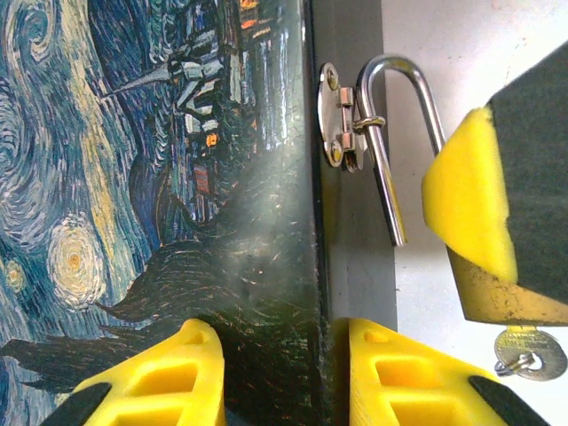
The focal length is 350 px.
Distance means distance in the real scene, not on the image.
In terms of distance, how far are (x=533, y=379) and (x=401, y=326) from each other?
46 millimetres

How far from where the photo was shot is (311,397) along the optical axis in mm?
68

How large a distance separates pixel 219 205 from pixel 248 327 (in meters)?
0.026

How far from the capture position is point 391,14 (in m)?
0.131

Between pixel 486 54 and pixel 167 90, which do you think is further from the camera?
pixel 486 54

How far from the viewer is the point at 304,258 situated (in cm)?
6.6

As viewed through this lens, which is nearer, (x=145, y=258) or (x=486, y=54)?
(x=145, y=258)

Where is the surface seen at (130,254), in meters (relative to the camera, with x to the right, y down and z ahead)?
(-0.038, 0.010, 0.085)

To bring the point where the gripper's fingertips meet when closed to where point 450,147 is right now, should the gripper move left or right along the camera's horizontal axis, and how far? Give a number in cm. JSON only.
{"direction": "right", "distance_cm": 2.8}

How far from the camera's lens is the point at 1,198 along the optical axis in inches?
4.21

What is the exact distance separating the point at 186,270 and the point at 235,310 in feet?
0.049

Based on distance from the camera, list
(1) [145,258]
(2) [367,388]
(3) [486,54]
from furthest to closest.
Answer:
(3) [486,54], (1) [145,258], (2) [367,388]

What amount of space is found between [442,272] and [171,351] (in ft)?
0.342

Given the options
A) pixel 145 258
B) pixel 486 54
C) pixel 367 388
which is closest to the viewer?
pixel 367 388

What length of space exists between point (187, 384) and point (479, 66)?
0.132 meters

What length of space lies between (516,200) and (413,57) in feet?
0.313

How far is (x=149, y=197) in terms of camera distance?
8.0 centimetres

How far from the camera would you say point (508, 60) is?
0.116 meters

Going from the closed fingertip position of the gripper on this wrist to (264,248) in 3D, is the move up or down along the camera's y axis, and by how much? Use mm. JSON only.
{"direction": "up", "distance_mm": 28}

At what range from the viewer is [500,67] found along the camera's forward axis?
118 millimetres

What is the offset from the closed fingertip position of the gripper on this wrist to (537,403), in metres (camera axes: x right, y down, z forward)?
(0.087, 0.032, 0.028)

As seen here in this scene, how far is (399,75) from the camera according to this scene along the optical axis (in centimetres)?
13.1

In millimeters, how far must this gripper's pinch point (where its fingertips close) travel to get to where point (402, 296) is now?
65

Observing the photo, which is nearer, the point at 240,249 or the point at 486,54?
the point at 240,249

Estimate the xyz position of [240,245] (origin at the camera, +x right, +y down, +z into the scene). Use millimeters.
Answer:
(-9, 7, 71)

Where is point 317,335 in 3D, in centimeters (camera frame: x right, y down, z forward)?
(0.6, 2.3, 6.6)

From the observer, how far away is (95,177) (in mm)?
87
